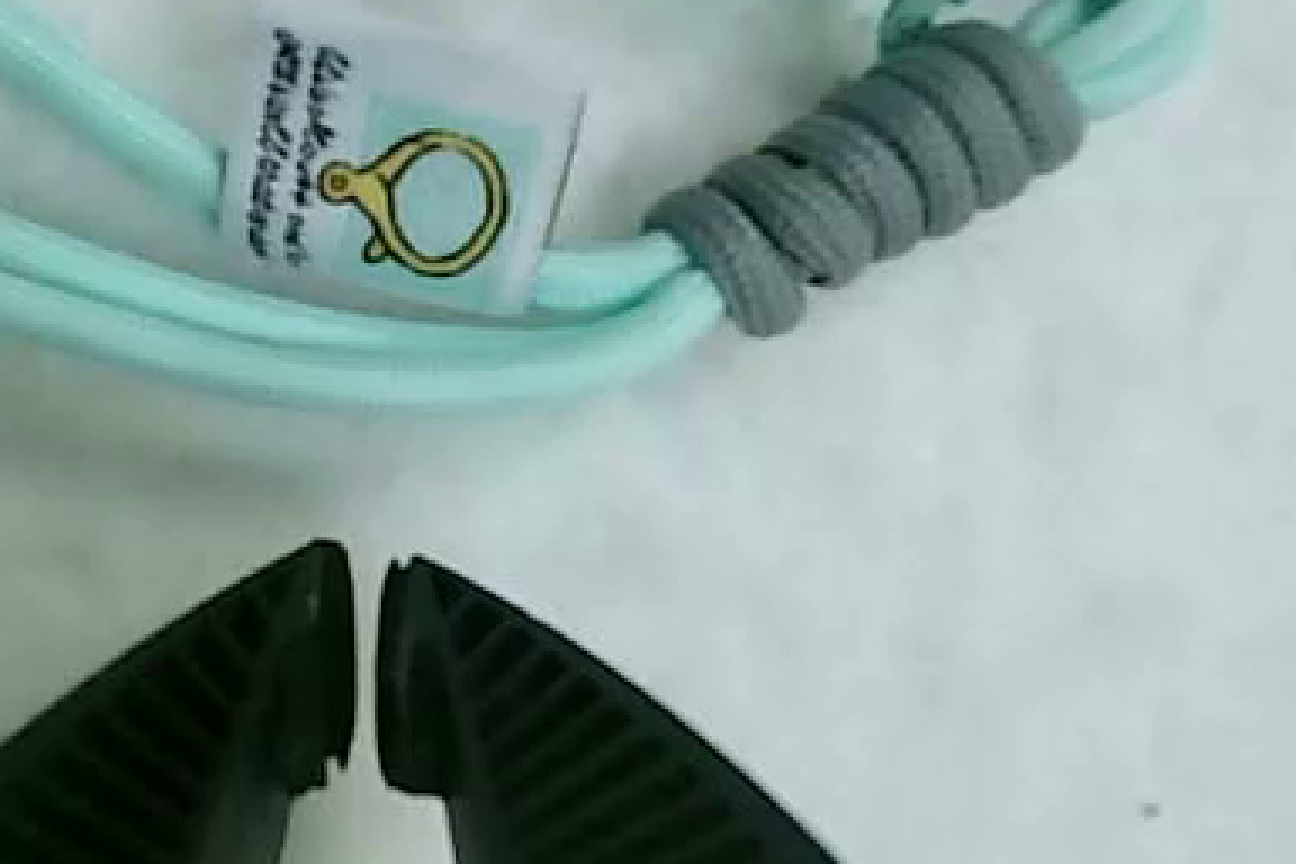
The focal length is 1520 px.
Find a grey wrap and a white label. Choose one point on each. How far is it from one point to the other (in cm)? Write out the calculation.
Grey wrap: at (872, 180), depth ≈ 14.2 cm
White label: at (389, 180), depth ≈ 14.4 cm
Difference in the image plane ≈ 4.5 cm
Depth difference = 14.4 − 14.2 = 0.2 cm
Straight-line distance = √(difference in the image plane² + depth difference²) = √(4.5² + 0.2²) = 4.5 cm
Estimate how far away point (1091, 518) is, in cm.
15.4
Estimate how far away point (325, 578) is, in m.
0.130
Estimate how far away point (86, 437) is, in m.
0.147
